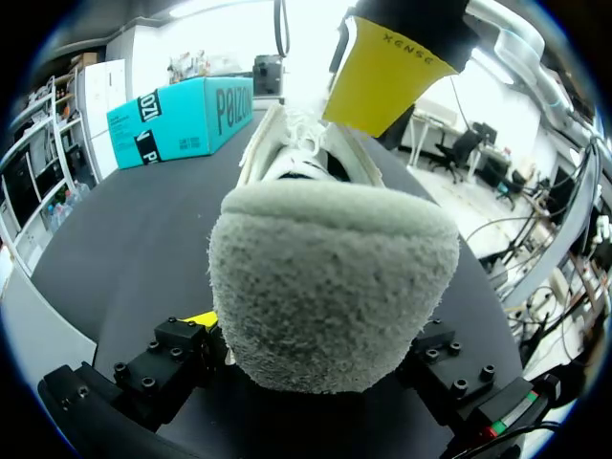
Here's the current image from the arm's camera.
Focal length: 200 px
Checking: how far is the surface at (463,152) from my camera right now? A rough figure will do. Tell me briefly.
Depth: 7 feet.
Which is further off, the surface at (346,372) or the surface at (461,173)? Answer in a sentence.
I'd go with the surface at (461,173).
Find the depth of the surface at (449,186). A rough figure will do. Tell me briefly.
Roughly 7 feet.
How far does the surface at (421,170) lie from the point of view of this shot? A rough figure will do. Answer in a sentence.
It's 8 feet away.
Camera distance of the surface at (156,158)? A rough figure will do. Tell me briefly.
1 foot, roughly.
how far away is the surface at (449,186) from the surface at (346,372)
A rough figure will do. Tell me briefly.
Straight line: 10 feet.
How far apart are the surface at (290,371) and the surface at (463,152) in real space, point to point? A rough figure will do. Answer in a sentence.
It comes to 11 feet.
